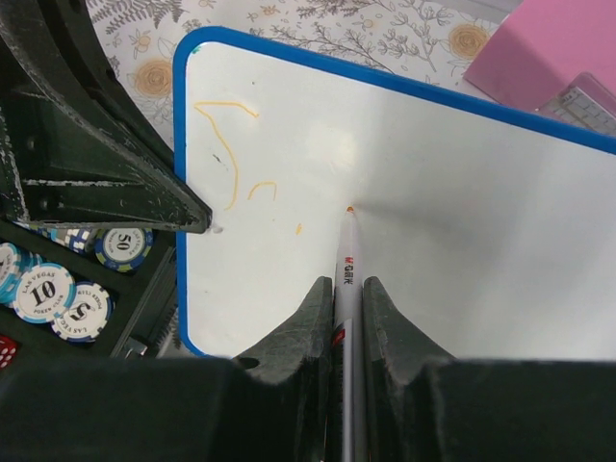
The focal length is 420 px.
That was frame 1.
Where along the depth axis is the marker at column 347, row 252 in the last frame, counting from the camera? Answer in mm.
157 mm

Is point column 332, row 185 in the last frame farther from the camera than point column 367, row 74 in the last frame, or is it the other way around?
Point column 332, row 185 in the last frame

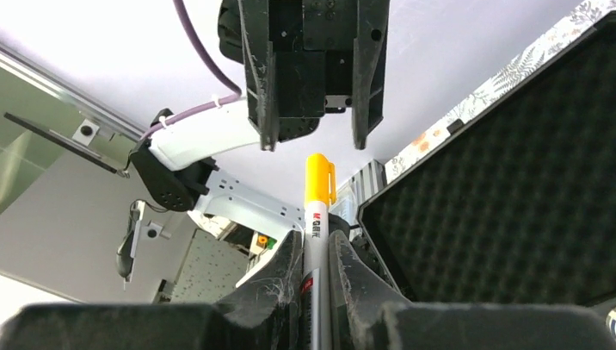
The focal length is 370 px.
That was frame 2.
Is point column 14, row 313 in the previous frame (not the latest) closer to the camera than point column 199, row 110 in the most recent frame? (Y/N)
Y

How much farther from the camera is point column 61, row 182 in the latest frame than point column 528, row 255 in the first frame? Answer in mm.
2223 mm

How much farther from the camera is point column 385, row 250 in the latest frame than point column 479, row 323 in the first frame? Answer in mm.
246 mm

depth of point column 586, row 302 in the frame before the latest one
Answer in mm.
190 mm

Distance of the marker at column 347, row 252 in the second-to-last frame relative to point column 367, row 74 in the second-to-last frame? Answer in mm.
71 mm

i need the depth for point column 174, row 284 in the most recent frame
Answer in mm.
2441 mm

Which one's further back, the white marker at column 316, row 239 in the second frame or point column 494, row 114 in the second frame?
Point column 494, row 114 in the second frame

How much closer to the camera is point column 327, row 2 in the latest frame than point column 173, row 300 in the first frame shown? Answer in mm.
62 mm

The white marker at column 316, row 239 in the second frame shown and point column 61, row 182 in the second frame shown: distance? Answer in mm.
2767 mm

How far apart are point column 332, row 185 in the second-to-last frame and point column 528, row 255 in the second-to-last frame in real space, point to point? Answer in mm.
98 mm

